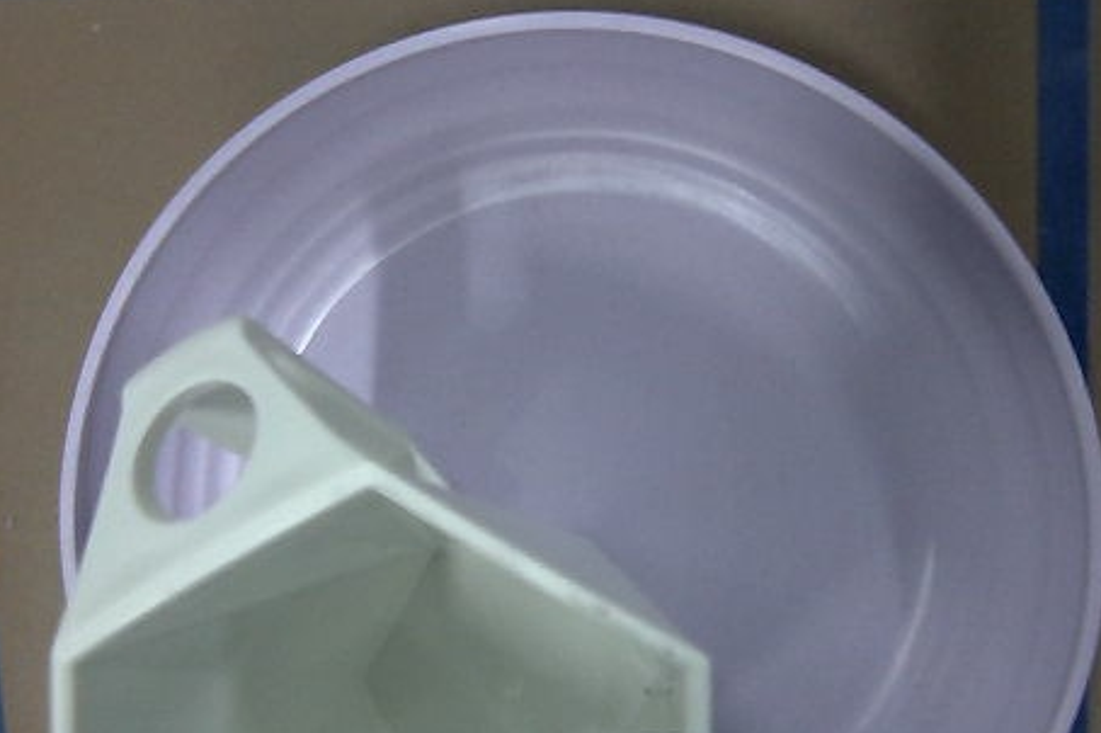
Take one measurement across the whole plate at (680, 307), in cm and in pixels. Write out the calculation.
Actual span ≈ 18.6 cm
Edges: (165, 211), (1099, 594)
Span in the image = √((1099 − 165)² + (594 − 211)²) = 1009 px
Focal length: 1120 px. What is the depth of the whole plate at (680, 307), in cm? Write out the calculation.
Depth = focal length × actual span ÷ span in the image = 1120 × 18.6 ÷ 1009 = 20.6 cm
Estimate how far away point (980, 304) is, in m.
0.21
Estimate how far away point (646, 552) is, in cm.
23.2
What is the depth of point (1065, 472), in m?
0.21
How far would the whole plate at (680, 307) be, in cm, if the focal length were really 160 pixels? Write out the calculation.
Depth = focal length × actual span ÷ span in the image = 160 × 18.6 ÷ 1009 = 2.9 cm
